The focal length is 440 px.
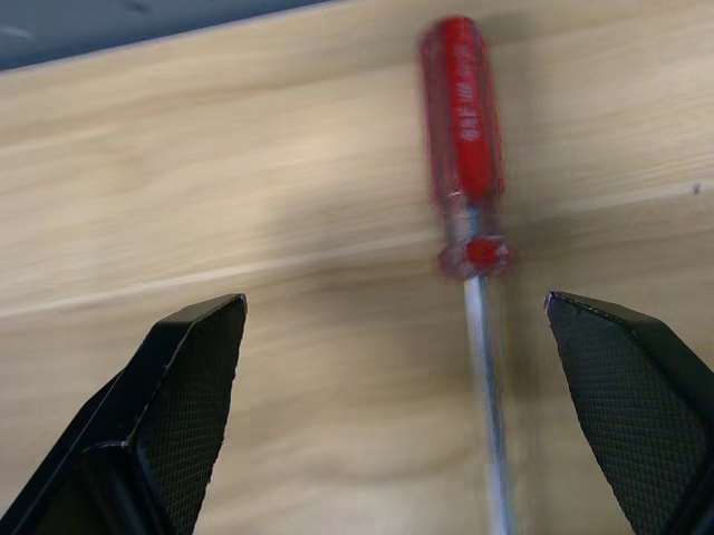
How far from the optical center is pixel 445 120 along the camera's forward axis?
133 mm

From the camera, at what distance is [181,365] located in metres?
0.068

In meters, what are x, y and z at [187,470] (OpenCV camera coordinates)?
(-0.027, 0.032, 0.069)

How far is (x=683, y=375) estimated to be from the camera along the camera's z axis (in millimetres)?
64

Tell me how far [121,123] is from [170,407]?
0.464 feet

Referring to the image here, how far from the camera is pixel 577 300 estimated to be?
0.092 meters

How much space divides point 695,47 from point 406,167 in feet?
0.328

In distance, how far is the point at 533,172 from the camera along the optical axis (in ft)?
0.445

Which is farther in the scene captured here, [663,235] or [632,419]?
[663,235]

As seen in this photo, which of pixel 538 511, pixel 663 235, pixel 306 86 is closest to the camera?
pixel 538 511

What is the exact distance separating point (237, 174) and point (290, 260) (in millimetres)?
38

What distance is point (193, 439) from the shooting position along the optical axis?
0.070m

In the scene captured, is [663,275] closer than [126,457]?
No

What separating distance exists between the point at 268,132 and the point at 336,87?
29 millimetres

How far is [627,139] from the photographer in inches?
5.34

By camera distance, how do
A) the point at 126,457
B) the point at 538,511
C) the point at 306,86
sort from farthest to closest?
the point at 306,86 → the point at 538,511 → the point at 126,457

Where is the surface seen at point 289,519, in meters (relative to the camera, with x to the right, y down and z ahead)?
(-0.019, 0.070, 0.121)

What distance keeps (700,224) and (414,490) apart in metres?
0.113

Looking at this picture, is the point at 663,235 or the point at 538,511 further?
the point at 663,235

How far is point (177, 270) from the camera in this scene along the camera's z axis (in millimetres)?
150

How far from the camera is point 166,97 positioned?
164 millimetres

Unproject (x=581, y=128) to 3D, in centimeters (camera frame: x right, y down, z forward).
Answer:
(7.1, -4.5, 13.8)

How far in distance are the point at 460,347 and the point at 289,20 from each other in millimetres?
133
